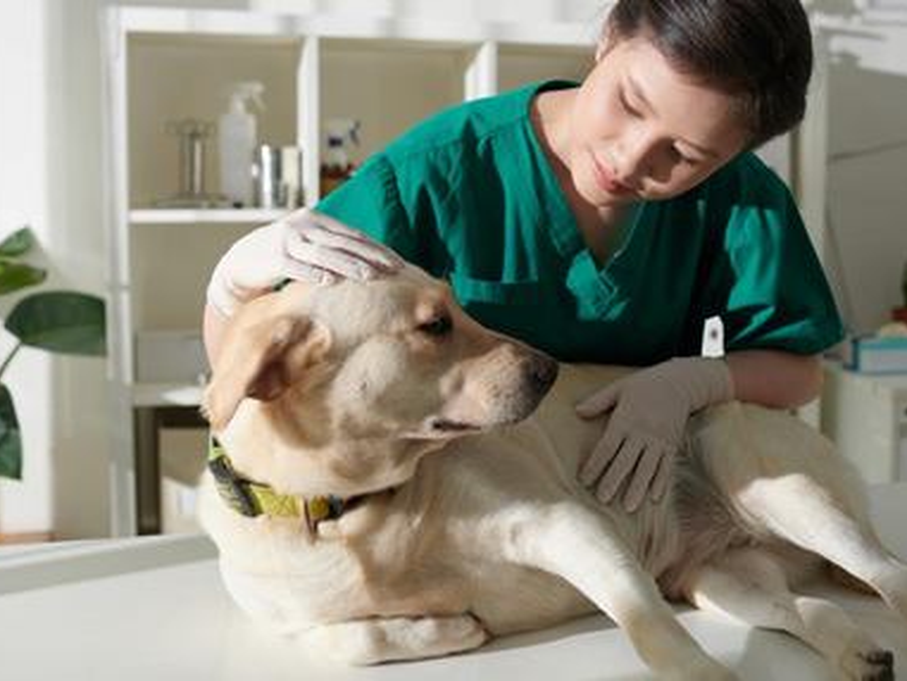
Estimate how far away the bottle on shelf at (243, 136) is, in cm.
280.1
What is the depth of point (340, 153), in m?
2.83
